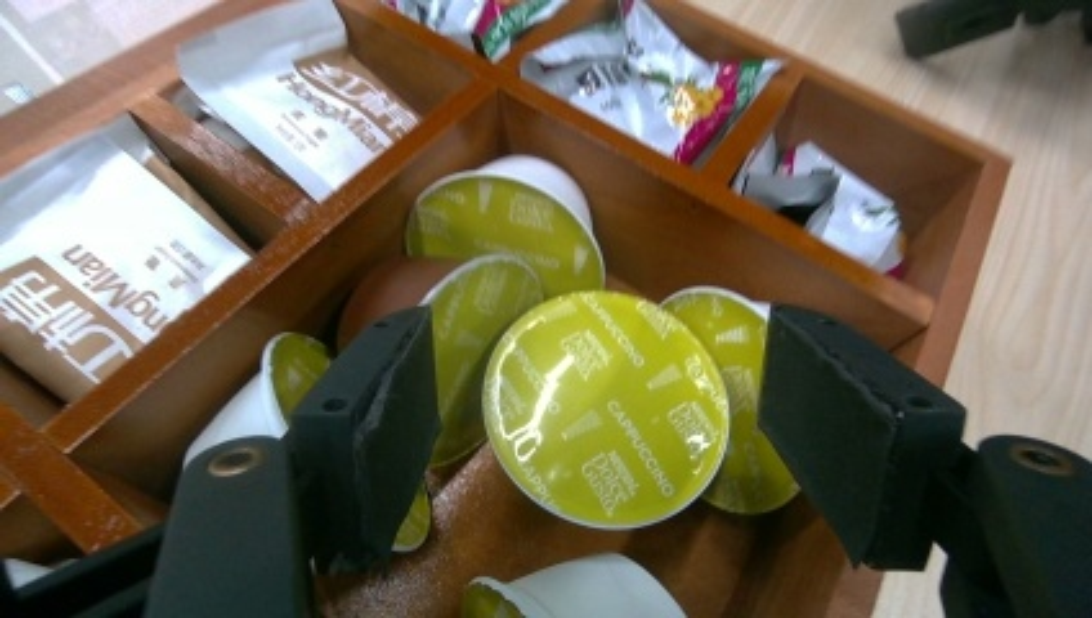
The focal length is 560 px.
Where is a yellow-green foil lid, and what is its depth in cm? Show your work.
Position in the image: (603, 397)
Edge pixels: (517, 321), (694, 498)
Apparent span = sqrt((694 - 517)^2 + (498 - 321)^2) = 250 px
Real span: about 5.3 cm
Distance from the camera = focal length * real span / apparent span = 560 * 5.3 / 250 = 11.9 cm
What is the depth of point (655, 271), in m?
0.161
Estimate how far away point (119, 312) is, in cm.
12.3
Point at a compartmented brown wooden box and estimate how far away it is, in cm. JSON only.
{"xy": [94, 449], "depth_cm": 9.7}
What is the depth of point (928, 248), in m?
0.152
